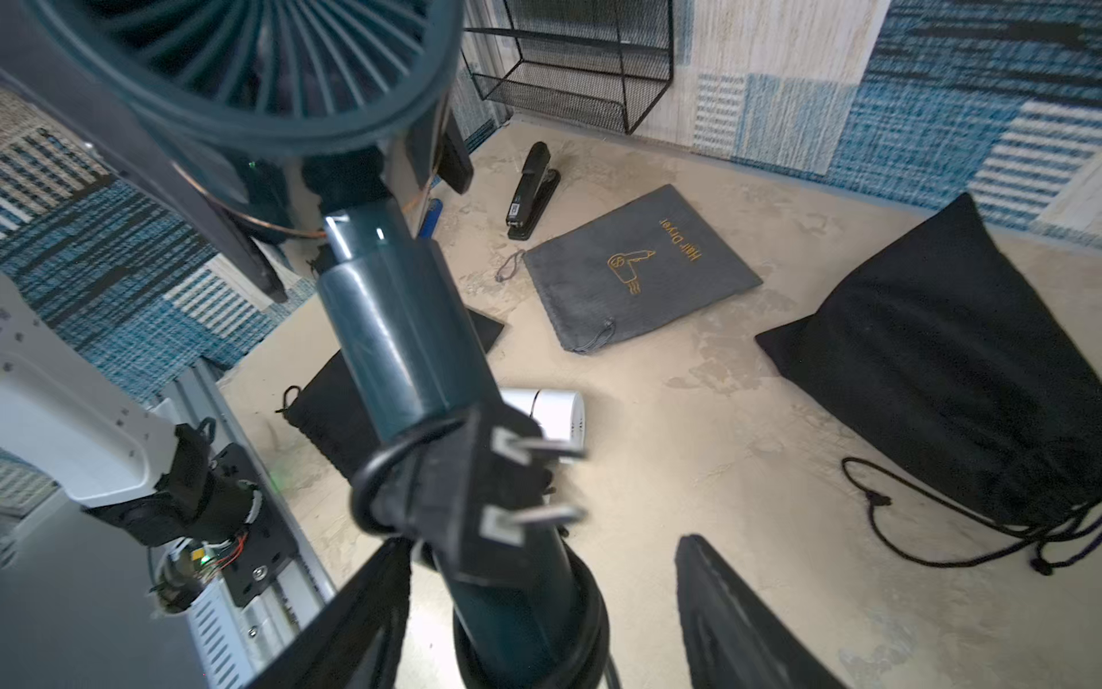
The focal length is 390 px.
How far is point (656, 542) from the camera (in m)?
0.355
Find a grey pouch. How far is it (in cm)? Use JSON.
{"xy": [637, 268], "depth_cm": 52.6}
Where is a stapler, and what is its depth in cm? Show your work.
Position in the image: (531, 192)
Edges: (518, 240), (549, 150)
Size in the image = sqrt((549 - 518)^2 + (240 - 150)^2) = 95 px
True size: about 15.4 cm
Distance from the camera = focal length * true size / size in the image = 390 * 15.4 / 95 = 63.2 cm
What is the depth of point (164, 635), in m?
0.416
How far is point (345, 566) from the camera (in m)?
0.412
